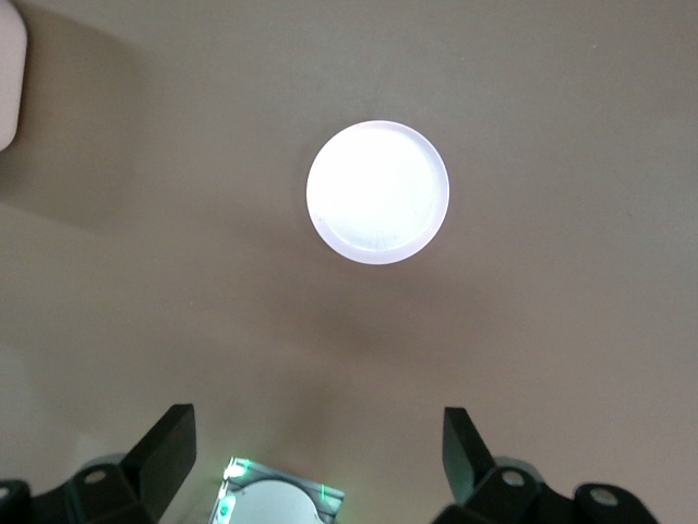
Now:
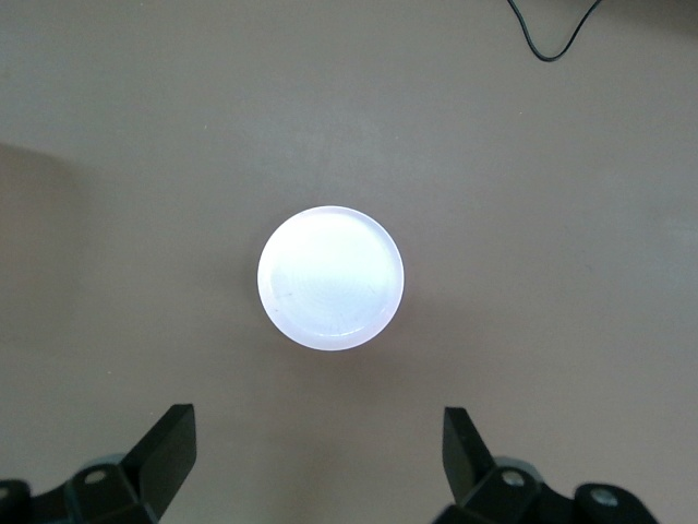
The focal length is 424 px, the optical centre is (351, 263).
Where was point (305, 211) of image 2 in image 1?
[362, 123]
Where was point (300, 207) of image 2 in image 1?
[356, 119]
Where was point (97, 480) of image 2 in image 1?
on the gripper
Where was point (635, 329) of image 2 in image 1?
[661, 281]
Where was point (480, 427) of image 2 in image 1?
[496, 353]
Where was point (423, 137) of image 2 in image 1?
[489, 61]
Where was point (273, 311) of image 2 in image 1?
[317, 220]
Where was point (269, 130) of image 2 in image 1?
[335, 35]
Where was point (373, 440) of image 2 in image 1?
[394, 352]
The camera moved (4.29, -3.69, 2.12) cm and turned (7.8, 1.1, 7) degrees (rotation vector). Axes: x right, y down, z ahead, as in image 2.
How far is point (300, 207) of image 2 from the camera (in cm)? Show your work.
Same point in image 1: (356, 119)
Lens distortion: small
With the camera's turn undone = (356, 119) rotated by (-7.8, -1.1, -7) degrees = (334, 182)
Disparity in x = 334 - 300 = 34 px
Pixels from centre = 334 - 351 = -17 px
Depth = (focal length * move right - pixels from centre * move ahead) / disparity = (424 * 4.29 - (-17) * 2.12) / 34 = (1818.96 - (-36.04)) / 34 = 1855 / 34 = 54.6 cm
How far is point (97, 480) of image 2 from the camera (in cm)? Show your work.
Same point in image 1: it moves with the camera, so can't triangulate
Depth: about 10.4 cm
